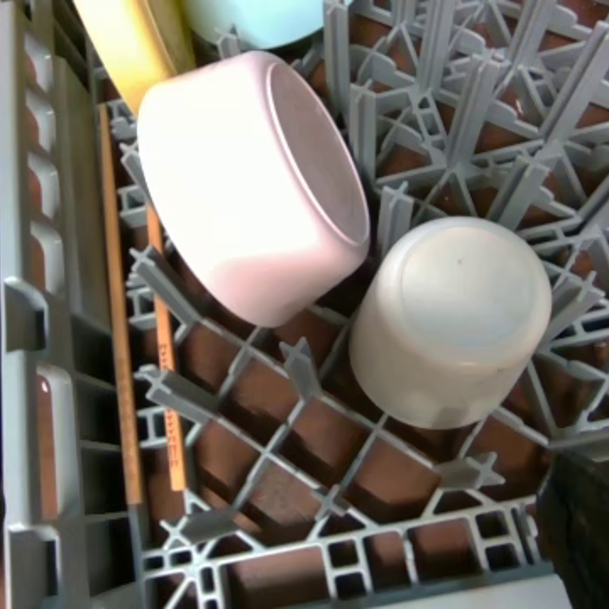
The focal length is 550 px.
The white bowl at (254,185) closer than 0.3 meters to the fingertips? yes
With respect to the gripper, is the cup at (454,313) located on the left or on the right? right
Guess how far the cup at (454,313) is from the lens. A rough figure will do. 0.18 meters
